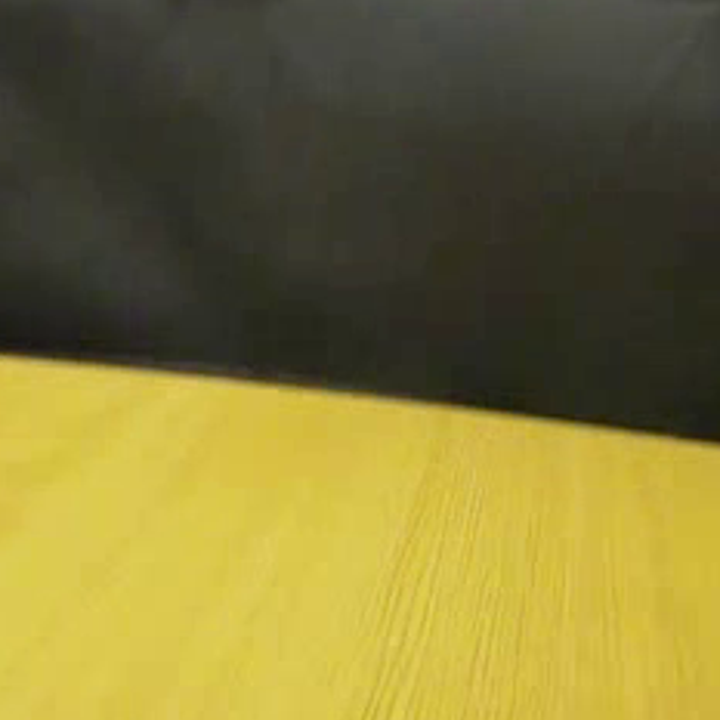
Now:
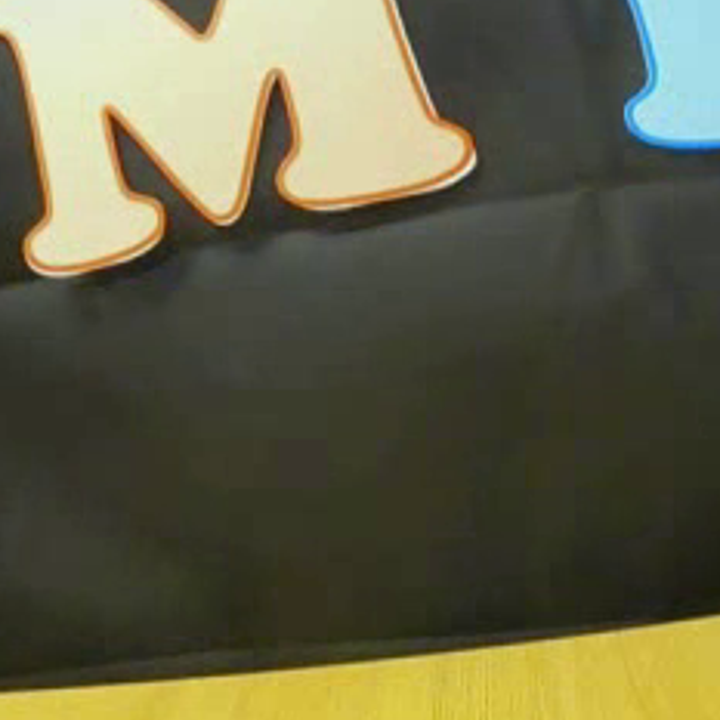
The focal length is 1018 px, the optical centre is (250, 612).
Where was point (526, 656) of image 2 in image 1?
[538, 435]
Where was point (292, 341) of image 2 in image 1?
[380, 68]
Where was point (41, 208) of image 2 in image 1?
out of view
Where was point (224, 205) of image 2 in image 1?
out of view
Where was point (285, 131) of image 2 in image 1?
out of view
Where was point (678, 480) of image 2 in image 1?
out of view
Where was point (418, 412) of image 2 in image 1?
[492, 174]
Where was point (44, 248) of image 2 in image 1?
out of view
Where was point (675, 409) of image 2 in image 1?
out of view
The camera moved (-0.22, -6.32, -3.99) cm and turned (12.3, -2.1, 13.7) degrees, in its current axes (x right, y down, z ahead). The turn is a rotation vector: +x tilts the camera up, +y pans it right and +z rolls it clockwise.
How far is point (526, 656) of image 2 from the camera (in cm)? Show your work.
Same point in image 1: (538, 435)
Lens distortion: too large to triangulate
Depth ~ 60.4 cm
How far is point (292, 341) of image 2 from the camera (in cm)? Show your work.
Same point in image 1: (380, 68)
Lens distortion: too large to triangulate
Depth ~ 68.7 cm
